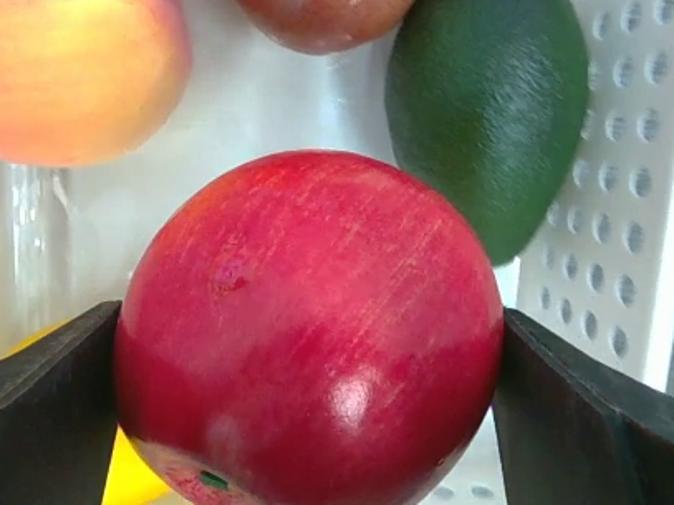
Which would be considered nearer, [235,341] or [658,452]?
[658,452]

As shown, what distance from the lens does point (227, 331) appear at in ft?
0.35

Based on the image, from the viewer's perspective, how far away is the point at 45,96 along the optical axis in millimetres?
154

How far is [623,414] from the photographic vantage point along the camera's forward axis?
8.7 centimetres

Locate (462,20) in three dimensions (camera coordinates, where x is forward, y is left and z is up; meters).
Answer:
(0.177, -0.034, 0.063)

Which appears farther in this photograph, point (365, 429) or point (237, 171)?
point (237, 171)

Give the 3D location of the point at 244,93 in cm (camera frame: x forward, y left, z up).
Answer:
(22.6, 3.3, 5.6)

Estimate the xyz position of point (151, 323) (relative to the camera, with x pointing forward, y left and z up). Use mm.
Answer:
(113, 32, -12)

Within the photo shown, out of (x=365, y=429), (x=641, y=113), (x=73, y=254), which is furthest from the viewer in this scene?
(x=73, y=254)

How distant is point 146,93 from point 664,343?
0.15 metres

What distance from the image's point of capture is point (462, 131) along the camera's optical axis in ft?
0.60

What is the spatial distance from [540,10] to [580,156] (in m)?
0.05

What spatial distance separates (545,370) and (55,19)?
0.429 ft

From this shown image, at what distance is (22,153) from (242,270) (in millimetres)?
95

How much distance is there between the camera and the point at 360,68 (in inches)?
8.95

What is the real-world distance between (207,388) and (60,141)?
9.3cm

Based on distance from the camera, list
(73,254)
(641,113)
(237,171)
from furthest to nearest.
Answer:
(73,254) → (641,113) → (237,171)

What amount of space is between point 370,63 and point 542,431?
15.3 cm

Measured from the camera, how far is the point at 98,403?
125mm

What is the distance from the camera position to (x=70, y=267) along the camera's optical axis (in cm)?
23.3

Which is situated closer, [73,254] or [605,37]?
[605,37]

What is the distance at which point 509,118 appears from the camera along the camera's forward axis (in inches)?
7.03

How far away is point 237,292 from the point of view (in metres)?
0.11
